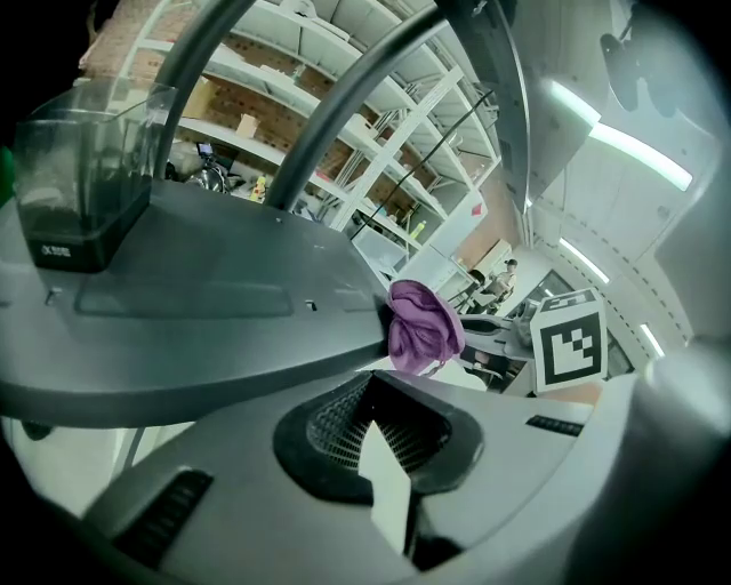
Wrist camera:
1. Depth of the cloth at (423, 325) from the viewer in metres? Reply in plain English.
The cloth at (423, 325) is at a depth of 0.182 m.
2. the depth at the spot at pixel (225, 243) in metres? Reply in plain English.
The distance between the lens and the spot at pixel (225, 243) is 0.126 m.
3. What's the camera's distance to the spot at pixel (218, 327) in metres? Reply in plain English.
Along the camera's viewing axis, the spot at pixel (218, 327) is 0.084 m out.
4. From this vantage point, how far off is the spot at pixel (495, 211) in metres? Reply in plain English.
Looking through the camera, the spot at pixel (495, 211) is about 2.736 m away.
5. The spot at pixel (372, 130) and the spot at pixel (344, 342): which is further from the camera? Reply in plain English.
Measured from the camera, the farther of the spot at pixel (372, 130) and the spot at pixel (344, 342) is the spot at pixel (372, 130).
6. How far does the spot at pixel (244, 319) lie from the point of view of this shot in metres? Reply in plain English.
The camera's distance to the spot at pixel (244, 319) comes out to 0.100 m.
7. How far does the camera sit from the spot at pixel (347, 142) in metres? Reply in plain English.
The range from the camera to the spot at pixel (347, 142) is 1.344 m.
